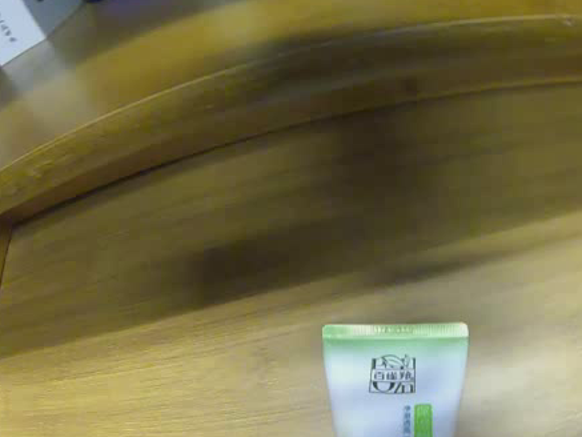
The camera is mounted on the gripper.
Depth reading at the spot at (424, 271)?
17.1 cm
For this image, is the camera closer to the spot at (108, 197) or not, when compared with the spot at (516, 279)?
no
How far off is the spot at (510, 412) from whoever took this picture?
12.5 cm
